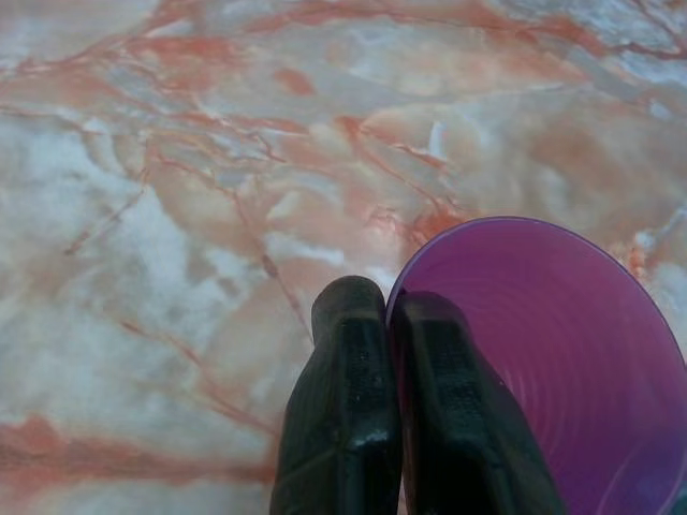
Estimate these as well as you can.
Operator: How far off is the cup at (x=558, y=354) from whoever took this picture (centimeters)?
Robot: 12.6 centimeters
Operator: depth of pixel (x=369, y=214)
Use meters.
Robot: 0.222 meters
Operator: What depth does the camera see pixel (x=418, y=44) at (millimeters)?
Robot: 310 millimeters
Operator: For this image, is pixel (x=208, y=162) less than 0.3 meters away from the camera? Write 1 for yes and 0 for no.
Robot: 1
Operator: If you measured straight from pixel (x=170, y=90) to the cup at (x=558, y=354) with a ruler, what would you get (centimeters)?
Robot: 23.1 centimeters
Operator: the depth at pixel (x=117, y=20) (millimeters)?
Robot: 261 millimeters
